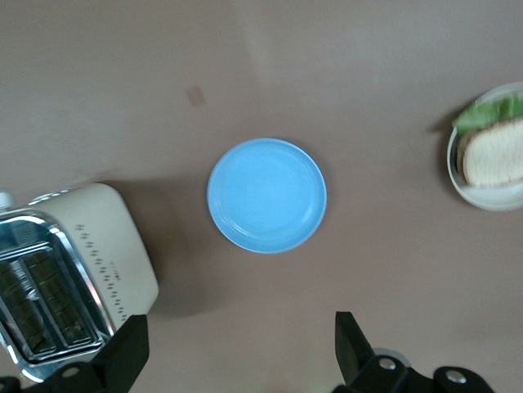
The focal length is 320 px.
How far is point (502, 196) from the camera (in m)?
0.534
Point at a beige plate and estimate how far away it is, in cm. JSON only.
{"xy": [490, 197], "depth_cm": 53.5}
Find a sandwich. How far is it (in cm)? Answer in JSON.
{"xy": [493, 151], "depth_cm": 50.9}
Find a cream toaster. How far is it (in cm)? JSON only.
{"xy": [73, 278], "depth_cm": 40.2}
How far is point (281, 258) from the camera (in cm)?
58.5
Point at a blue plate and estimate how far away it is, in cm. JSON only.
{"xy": [266, 195], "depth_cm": 54.7}
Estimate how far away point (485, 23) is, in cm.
47.7
